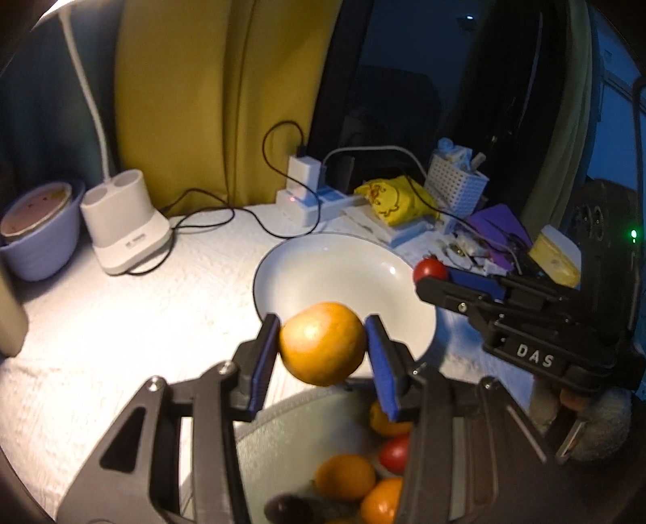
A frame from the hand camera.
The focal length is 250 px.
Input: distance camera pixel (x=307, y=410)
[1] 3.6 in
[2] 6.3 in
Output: 2
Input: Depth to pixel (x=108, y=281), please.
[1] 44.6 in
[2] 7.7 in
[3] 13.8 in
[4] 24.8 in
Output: 2
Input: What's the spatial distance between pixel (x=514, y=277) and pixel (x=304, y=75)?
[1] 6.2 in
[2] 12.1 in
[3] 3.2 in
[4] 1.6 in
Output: 2
